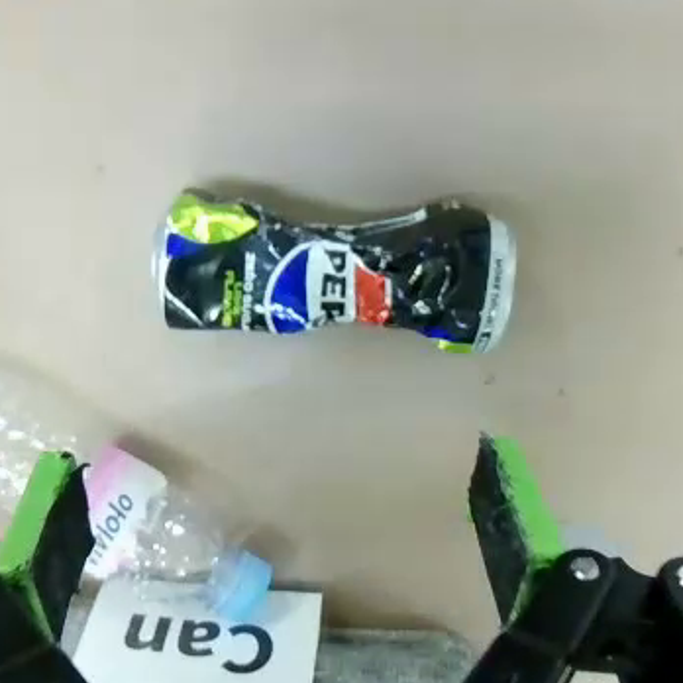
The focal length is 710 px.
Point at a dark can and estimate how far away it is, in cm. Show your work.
Pixel: (430, 269)
Opposite edges: (158, 251), (514, 281)
Span in pixels = sqrt((514 - 158)^2 + (281 - 251)^2) = 357 px
Real span ≈ 12.6 cm
Distance from the camera = focal length * real span / span in pixels = 710 * 12.6 / 357 = 25.1 cm
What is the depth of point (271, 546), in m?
0.326
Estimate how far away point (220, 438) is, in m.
0.319
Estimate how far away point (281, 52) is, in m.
0.288
